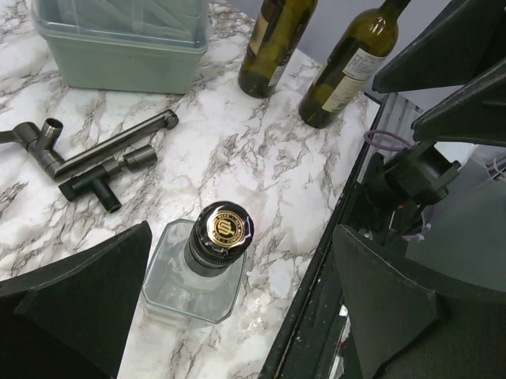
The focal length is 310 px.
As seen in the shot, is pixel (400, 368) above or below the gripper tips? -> below
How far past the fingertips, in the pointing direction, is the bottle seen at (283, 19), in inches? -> 16 inches
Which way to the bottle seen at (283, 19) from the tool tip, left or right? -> right
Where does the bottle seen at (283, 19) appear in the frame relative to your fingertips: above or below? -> above
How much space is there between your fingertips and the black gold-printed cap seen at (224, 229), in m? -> 0.01 meters
